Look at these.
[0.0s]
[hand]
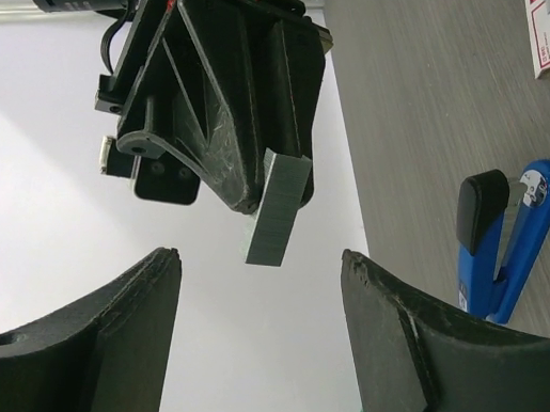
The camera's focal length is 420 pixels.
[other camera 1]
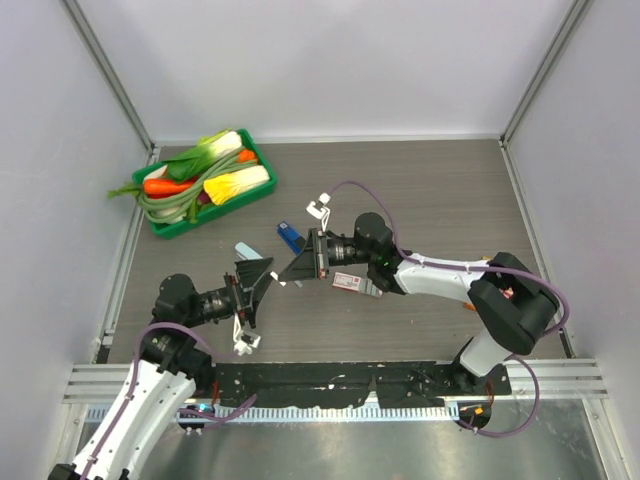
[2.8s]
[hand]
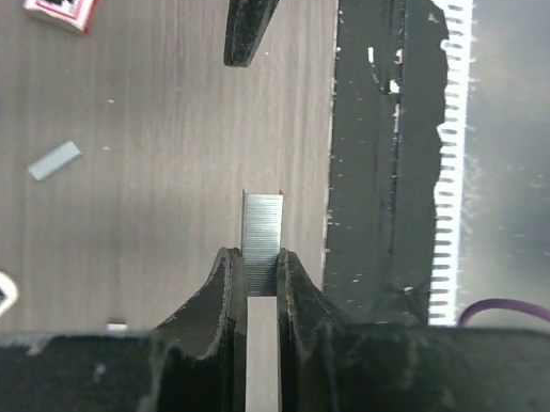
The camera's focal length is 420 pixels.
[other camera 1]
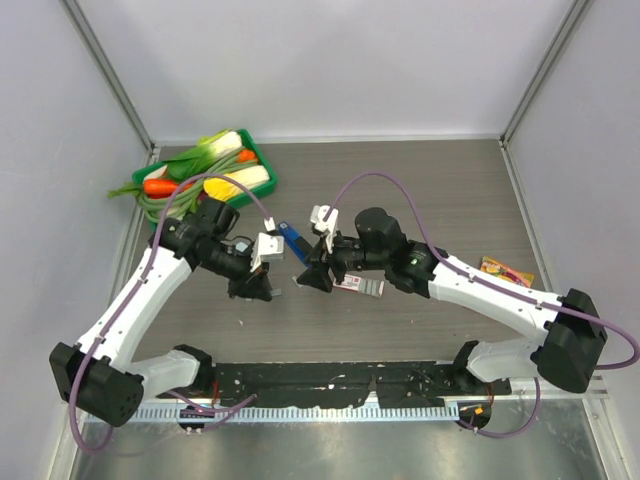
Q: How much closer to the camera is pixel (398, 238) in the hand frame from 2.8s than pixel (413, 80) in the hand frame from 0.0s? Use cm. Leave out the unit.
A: 13.3
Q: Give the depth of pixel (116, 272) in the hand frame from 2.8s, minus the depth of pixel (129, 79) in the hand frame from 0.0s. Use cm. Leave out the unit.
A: 10.3
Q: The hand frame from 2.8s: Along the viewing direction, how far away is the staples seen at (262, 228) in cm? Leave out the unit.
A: 13.5
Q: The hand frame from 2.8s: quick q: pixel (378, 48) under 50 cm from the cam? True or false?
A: True.
